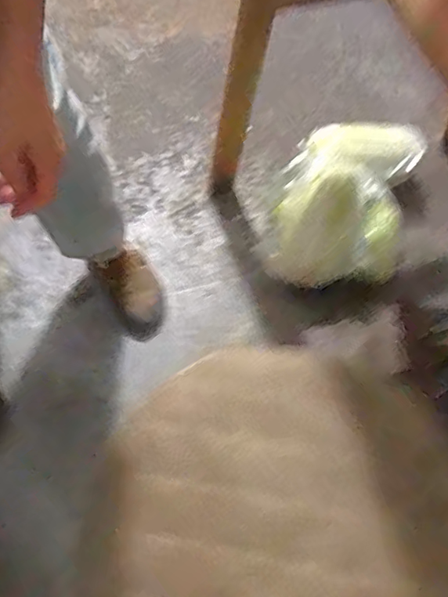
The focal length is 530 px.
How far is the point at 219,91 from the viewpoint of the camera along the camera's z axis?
134.8 cm

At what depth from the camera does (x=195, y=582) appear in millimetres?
372

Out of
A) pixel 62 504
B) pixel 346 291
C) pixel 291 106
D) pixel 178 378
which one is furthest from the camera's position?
pixel 291 106

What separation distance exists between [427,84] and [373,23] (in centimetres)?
21.1

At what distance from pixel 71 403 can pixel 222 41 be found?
104.8 cm

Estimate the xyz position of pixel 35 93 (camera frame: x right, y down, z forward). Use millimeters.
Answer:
(-156, -170, 448)

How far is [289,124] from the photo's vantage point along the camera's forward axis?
130.1 centimetres

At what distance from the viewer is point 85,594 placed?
0.837m

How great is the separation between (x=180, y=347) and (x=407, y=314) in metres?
0.396

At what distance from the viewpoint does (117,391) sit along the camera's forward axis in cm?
94.5

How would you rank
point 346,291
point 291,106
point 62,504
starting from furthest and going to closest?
point 291,106 → point 346,291 → point 62,504

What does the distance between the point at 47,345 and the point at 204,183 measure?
0.463 meters

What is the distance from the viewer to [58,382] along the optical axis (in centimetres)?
95.6

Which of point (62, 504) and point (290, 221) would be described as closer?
point (62, 504)

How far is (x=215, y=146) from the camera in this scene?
46.34 inches

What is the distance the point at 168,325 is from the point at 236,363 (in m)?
0.532

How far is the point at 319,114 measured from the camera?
1.355 metres

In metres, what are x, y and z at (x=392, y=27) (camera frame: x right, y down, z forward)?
(0.403, -0.646, 1.280)

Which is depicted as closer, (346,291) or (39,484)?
(39,484)

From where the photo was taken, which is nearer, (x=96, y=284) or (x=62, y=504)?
(x=62, y=504)

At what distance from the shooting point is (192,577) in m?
0.373

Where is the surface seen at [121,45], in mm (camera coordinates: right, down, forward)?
(-268, -665, 1417)

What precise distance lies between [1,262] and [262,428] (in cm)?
82.3
